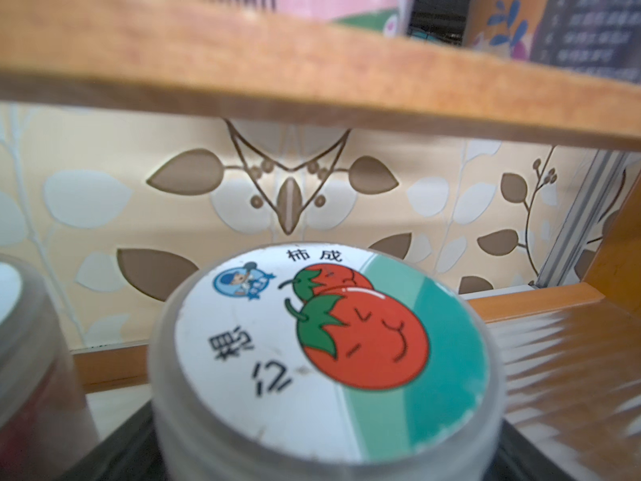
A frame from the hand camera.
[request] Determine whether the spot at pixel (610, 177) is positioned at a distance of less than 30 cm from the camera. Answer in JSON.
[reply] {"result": false}
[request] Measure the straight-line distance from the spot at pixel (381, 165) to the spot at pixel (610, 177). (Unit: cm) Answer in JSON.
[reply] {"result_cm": 47.4}
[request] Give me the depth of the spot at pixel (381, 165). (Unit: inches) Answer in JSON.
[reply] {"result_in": 15.3}
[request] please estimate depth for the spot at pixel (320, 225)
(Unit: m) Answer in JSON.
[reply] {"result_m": 0.397}
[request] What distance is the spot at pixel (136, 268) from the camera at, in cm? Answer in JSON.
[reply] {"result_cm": 34.0}
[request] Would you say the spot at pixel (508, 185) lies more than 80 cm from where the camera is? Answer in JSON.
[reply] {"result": false}
